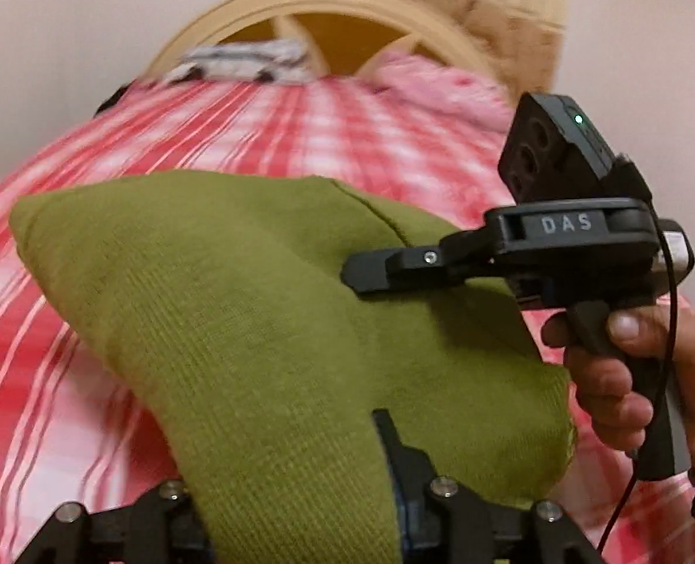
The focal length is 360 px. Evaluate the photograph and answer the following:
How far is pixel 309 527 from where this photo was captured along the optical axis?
62mm

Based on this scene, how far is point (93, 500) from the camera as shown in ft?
0.444

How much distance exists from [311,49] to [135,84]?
86.8cm

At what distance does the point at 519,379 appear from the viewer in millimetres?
130

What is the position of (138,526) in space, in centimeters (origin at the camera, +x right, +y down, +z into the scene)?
(-4.3, 5.1, 5.3)

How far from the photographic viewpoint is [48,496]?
125mm

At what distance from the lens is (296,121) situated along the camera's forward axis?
75.8 centimetres

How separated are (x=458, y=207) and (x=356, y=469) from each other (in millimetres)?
497

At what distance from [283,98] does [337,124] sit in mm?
317

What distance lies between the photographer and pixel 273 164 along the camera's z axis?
52.2cm

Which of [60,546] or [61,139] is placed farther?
[61,139]

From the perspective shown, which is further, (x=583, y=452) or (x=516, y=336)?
(x=583, y=452)

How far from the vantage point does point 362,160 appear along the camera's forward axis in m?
0.594

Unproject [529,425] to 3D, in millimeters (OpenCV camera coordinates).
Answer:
(73, 53, 120)

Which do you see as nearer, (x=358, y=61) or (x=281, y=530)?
(x=281, y=530)

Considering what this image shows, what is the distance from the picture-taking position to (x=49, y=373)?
0.189 meters

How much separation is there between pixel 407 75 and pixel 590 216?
142.6 centimetres

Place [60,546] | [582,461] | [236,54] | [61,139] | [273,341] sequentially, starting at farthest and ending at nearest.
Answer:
1. [236,54]
2. [61,139]
3. [582,461]
4. [273,341]
5. [60,546]

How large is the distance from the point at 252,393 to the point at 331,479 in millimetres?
27

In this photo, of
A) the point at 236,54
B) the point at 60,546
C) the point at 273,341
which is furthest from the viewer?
the point at 236,54

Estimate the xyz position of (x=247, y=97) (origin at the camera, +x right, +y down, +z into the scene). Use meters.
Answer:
(-0.280, -0.564, 0.948)

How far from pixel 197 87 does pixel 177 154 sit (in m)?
0.788

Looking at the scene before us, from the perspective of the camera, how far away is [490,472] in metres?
0.114
